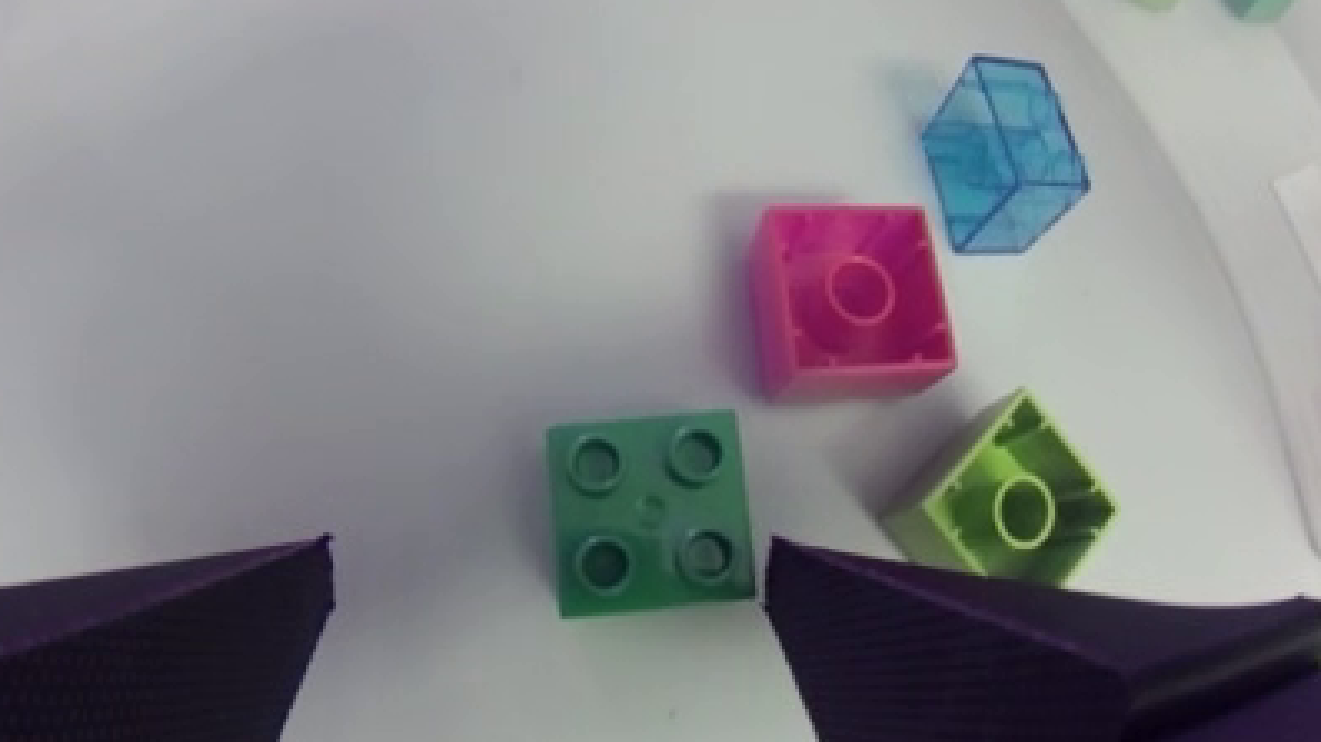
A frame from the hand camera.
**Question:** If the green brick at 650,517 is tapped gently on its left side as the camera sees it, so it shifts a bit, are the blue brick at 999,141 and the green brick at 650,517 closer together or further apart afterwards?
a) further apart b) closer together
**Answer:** b) closer together

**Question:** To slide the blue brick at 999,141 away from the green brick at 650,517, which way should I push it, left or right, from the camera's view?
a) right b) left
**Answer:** a) right

